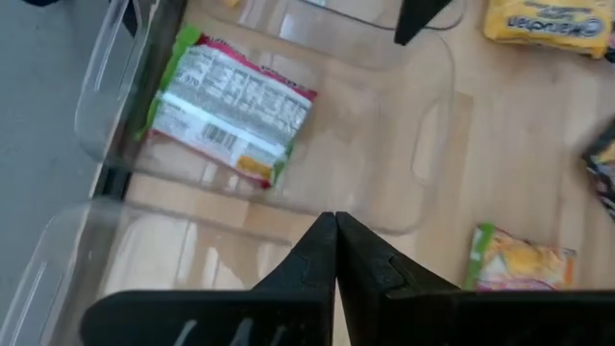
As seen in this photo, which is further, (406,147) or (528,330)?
(406,147)

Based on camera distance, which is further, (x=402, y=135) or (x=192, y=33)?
(x=402, y=135)

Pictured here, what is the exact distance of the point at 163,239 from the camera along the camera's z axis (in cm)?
29.5

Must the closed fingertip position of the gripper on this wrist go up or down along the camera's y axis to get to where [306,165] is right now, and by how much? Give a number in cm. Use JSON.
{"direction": "up", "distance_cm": 3.0}

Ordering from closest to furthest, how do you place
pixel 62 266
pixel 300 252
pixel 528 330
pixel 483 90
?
pixel 528 330 < pixel 300 252 < pixel 62 266 < pixel 483 90

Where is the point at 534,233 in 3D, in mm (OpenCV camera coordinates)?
(280, 71, 384)

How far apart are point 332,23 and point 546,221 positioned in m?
0.36

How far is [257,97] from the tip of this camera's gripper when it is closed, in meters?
0.21

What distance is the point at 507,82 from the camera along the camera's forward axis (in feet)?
1.30

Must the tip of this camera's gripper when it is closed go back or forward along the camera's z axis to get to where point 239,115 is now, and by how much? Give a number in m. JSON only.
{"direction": "forward", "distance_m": 0.176}

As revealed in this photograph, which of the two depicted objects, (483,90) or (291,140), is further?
(483,90)

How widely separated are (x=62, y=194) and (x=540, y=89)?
1.828 ft

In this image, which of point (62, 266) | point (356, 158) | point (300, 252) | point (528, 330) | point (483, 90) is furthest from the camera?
point (483, 90)

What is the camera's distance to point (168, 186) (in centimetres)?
29.9

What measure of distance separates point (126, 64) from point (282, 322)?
323 millimetres

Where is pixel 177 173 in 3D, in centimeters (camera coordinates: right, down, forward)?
(-13.0, -0.3, 30.3)

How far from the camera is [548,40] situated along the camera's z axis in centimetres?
36.3

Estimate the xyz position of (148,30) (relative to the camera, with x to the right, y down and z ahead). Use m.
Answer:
(-0.153, -0.138, 0.292)

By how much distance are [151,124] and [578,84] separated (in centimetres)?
53.4

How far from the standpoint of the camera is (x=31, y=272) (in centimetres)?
26.1

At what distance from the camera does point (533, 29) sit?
0.36m

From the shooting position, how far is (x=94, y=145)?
10.79 inches

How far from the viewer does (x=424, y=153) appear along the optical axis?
36.3cm

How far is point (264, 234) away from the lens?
316 mm

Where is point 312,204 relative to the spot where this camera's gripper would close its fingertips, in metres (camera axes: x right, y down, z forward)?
(-0.007, 0.011, 0.220)

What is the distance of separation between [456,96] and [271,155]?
0.25 metres

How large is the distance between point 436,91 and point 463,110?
4.1 centimetres
